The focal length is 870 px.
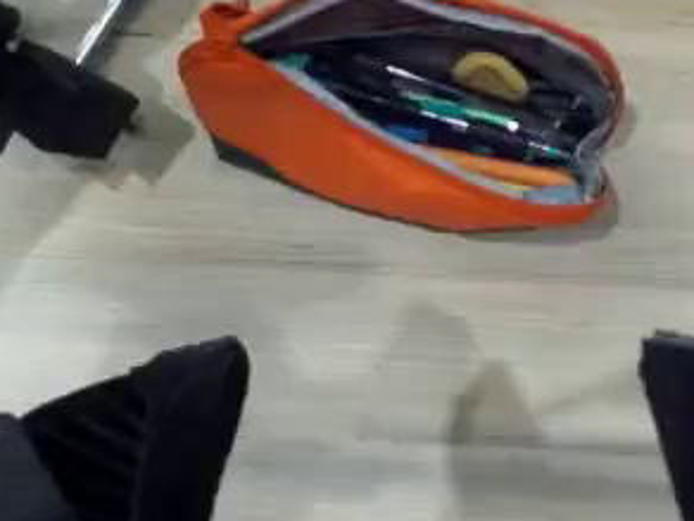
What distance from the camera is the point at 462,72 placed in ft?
1.48

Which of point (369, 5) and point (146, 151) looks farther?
point (146, 151)

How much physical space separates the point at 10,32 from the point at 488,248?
0.831 ft

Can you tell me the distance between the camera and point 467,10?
39.9cm

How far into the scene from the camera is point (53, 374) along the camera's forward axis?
51.4 cm

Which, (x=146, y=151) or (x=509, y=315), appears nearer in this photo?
(x=509, y=315)

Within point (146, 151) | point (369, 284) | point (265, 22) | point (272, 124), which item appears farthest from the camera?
point (146, 151)

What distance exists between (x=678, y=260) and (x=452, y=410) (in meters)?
0.14

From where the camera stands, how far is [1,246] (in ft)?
1.75

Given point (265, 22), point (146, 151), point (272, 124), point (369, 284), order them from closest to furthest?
1. point (265, 22)
2. point (272, 124)
3. point (369, 284)
4. point (146, 151)

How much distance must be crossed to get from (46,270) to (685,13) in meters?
0.39

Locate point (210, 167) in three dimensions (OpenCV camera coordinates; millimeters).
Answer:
(-77, -53, 512)

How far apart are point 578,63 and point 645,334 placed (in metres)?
0.15

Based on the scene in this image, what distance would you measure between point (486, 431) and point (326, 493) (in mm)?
92

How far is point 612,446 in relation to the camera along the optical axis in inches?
17.25

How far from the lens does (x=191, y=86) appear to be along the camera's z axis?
454 mm

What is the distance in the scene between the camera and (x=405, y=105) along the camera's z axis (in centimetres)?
45.6

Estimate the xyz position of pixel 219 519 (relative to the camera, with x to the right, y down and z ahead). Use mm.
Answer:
(-68, 142, 479)

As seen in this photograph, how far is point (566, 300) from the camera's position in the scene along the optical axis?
0.46m

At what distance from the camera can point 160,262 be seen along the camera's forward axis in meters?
0.51

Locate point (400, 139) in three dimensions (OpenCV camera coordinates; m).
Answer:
(0.028, -0.063, 0.452)

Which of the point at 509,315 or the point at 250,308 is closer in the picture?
the point at 509,315

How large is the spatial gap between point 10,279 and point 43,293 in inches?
0.90
